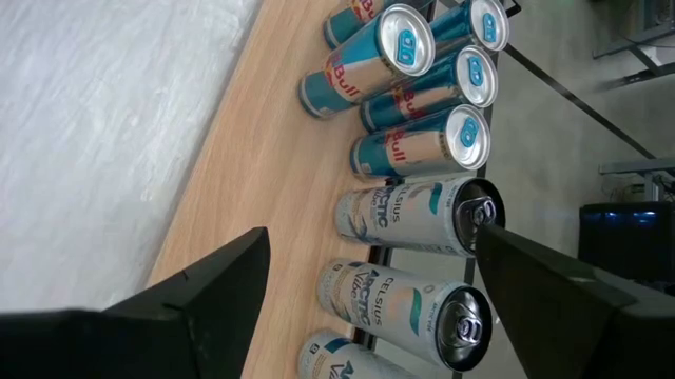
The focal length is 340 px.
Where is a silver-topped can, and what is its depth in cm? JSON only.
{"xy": [439, 143], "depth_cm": 26.6}
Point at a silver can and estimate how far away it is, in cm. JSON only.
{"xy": [418, 216], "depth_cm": 25.1}
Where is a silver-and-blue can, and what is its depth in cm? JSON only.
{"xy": [458, 83], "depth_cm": 27.5}
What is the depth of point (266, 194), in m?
0.322
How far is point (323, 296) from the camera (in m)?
0.332
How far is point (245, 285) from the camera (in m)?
0.082
